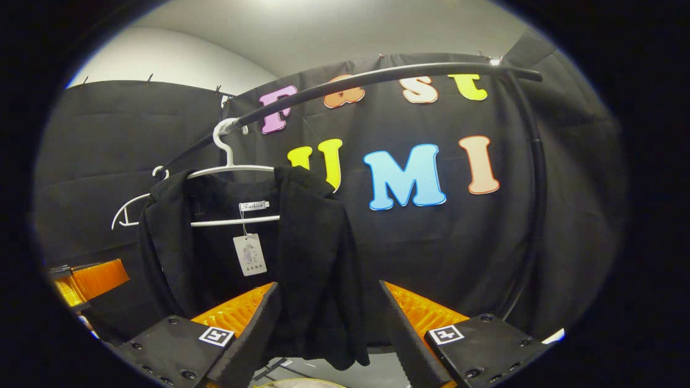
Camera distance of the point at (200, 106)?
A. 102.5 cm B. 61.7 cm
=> A.
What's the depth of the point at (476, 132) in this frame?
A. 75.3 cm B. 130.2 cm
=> A.
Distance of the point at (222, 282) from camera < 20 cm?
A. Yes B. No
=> B.
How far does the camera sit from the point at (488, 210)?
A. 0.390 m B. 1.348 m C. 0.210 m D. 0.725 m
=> D.
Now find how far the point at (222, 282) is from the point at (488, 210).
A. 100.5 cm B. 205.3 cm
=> A.
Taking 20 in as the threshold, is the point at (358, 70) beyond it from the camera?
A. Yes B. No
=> A.
